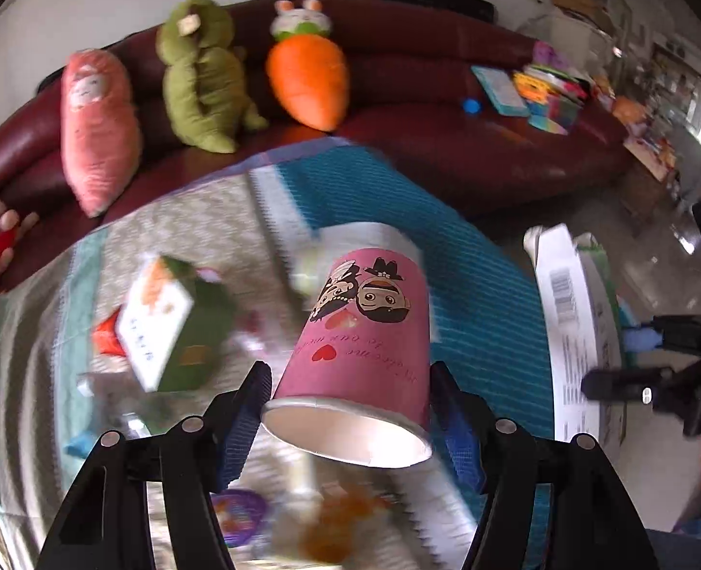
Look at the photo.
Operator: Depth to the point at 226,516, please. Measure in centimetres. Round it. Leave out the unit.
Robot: 17
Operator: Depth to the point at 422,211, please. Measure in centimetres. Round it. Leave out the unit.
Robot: 42
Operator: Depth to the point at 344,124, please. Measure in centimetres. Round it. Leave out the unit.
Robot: 81
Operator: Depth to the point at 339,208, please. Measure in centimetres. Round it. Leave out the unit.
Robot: 42
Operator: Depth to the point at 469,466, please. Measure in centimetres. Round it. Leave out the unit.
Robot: 7
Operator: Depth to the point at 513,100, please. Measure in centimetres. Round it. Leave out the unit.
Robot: 102
